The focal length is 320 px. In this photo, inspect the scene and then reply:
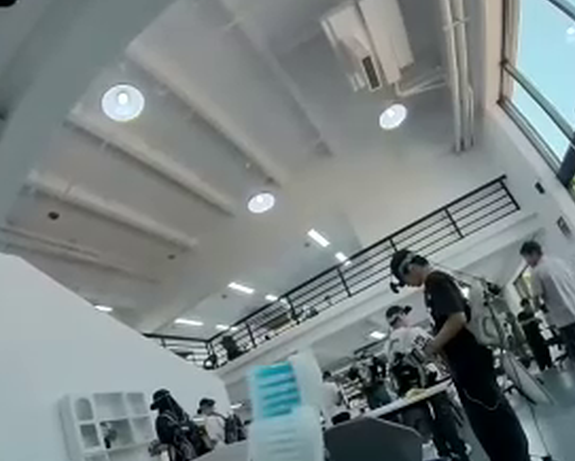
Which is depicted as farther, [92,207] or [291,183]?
[291,183]

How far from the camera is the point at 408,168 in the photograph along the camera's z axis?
628.9 cm

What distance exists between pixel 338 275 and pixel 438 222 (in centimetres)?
218.8

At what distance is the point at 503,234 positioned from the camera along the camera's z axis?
188.48 inches

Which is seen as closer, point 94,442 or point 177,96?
point 94,442

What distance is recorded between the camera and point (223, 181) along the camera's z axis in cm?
694.6

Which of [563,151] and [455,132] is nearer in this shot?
[563,151]

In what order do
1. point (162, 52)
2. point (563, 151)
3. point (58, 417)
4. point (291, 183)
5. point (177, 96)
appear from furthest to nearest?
point (291, 183), point (177, 96), point (162, 52), point (563, 151), point (58, 417)

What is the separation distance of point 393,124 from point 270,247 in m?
3.639

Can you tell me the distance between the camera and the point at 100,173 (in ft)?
18.469

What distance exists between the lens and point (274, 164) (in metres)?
6.885

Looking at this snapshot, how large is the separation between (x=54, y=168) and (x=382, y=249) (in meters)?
6.058

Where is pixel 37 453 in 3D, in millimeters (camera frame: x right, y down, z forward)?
(-2282, 1721, 1963)

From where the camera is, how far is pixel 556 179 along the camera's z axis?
12.636ft

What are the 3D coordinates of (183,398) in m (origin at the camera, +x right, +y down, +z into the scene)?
(-1.519, 2.245, 3.942)

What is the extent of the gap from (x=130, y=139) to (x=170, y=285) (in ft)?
13.037

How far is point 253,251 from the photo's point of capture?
7.408 metres

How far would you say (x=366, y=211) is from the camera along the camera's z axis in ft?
21.256

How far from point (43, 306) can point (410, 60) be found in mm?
5716

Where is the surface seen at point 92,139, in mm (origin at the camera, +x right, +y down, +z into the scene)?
(-3161, -1631, 5085)

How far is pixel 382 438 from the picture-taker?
0.978 meters

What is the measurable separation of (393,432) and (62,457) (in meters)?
3.096

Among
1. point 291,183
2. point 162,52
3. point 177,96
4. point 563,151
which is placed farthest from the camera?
point 291,183
